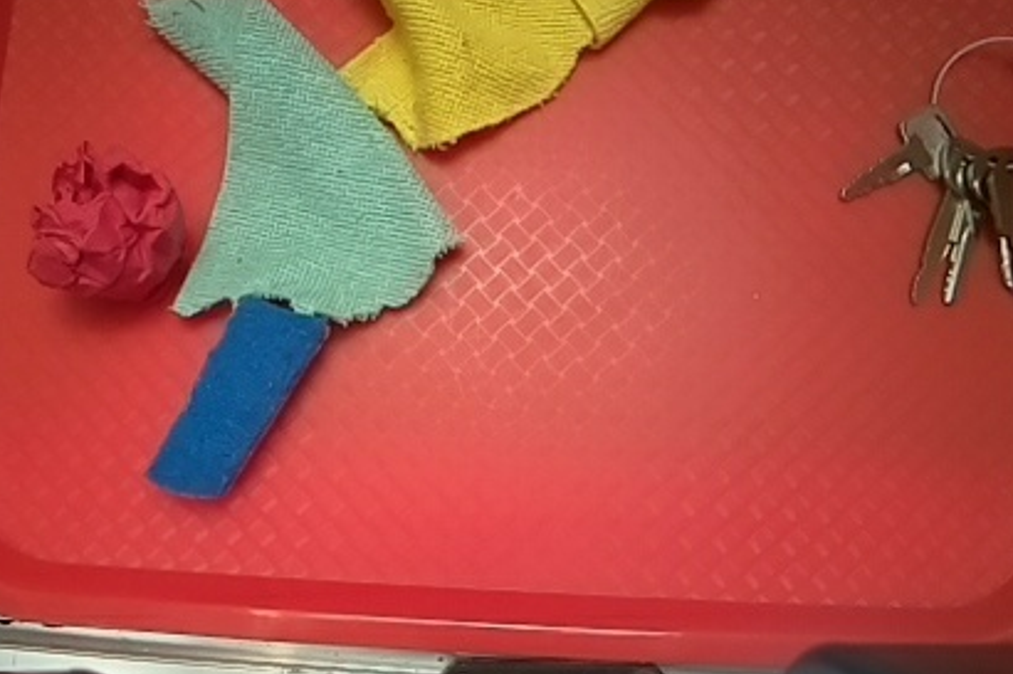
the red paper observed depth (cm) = 25.3
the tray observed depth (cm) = 27.7
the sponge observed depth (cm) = 26.3
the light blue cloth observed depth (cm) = 28.1
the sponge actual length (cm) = 7.0
